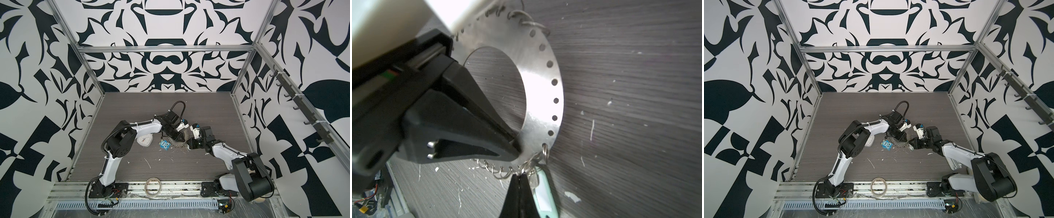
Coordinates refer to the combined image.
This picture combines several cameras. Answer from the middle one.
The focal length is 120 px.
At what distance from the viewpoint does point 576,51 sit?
12.0cm

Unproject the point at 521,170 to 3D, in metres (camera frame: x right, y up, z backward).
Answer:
(0.002, -0.048, -0.103)

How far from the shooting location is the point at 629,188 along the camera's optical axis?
88 millimetres

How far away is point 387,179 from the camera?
0.317 meters

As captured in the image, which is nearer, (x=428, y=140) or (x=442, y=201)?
(x=428, y=140)

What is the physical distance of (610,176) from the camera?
0.308 feet

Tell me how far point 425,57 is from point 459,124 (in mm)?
52

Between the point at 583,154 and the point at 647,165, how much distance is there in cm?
4.0

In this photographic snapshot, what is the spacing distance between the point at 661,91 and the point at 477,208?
0.706ft

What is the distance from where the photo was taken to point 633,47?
3.82 inches

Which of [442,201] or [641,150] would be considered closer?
[641,150]

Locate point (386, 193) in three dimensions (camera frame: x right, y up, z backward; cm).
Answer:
(-33.9, -19.8, -30.9)

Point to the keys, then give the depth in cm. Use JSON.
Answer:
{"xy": [543, 194], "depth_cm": 11.1}

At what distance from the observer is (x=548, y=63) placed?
0.087 meters

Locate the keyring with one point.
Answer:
[541,90]

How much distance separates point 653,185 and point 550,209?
77 millimetres

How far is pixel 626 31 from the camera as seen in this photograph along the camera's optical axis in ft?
0.330

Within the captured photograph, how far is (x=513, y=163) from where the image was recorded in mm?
112

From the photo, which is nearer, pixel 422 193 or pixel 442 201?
pixel 442 201
